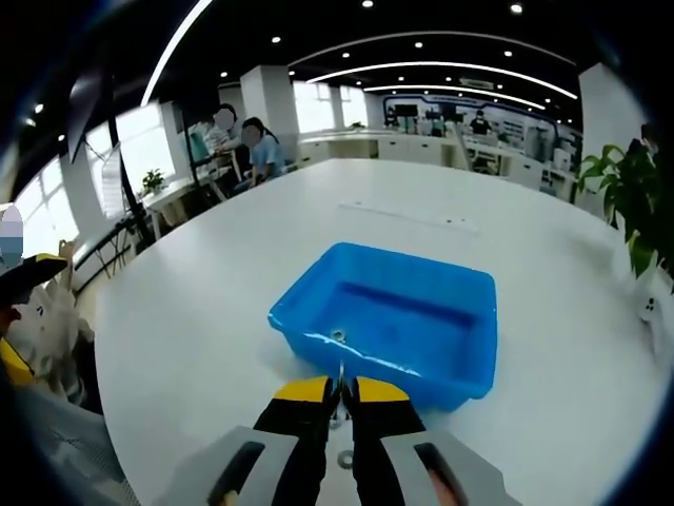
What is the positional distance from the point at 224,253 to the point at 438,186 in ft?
1.866

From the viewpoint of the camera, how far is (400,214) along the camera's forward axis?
415mm

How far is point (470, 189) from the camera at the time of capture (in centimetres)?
53.8

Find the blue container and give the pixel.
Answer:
[463, 317]

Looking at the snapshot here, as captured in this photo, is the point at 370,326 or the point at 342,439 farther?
the point at 370,326

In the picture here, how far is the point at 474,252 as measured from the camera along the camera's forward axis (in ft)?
0.962

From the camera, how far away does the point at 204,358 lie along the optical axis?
0.190 metres

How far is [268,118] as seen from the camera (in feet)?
10.066

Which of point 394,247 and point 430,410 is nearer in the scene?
point 430,410

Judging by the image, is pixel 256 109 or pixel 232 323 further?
pixel 256 109

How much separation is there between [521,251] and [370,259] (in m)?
0.282

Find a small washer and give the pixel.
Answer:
(337, 335)

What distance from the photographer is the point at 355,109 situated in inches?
197.81

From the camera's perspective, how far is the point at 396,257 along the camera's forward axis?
0.702 ft

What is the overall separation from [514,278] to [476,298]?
119mm

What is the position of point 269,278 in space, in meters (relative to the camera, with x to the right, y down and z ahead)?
(-0.097, 0.013, 0.291)

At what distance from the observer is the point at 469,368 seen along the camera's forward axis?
0.150 metres

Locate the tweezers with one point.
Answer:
(339, 371)

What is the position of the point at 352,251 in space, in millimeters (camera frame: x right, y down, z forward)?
(12, -19, 235)

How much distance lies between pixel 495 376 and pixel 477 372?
2.11 inches
